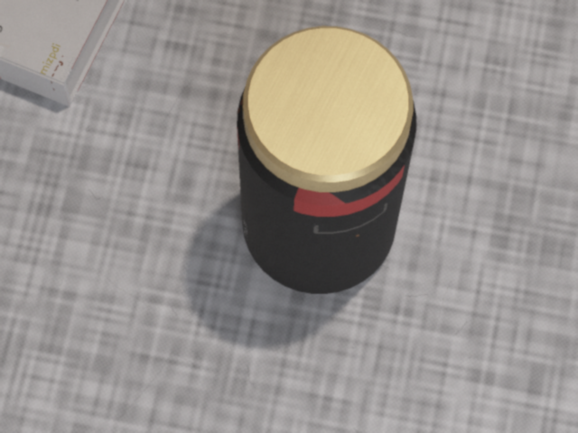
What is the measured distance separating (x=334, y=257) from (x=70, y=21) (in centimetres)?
17.8

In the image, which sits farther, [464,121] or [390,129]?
[464,121]

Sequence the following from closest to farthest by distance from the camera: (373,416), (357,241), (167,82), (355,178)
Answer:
(355,178)
(357,241)
(373,416)
(167,82)

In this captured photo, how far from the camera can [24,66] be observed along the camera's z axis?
78.2 cm

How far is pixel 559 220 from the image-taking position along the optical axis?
0.787m

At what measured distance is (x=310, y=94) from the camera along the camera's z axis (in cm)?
65.0

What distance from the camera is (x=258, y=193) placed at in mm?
679

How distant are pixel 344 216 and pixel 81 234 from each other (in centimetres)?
16.4

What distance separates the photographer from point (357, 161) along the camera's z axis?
64.1 centimetres

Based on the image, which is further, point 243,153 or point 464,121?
point 464,121

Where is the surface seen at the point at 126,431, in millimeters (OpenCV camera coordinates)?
(-72, 96, 752)

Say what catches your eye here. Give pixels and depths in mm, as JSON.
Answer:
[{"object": "jar", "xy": [323, 157], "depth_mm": 641}]

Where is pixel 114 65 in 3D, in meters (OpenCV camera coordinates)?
(-0.084, -0.073, 0.812)

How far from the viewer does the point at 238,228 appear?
0.784 metres

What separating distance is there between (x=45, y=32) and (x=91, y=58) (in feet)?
0.104

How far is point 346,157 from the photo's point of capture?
641 millimetres

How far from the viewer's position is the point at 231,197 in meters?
0.790

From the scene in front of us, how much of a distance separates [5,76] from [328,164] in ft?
0.739
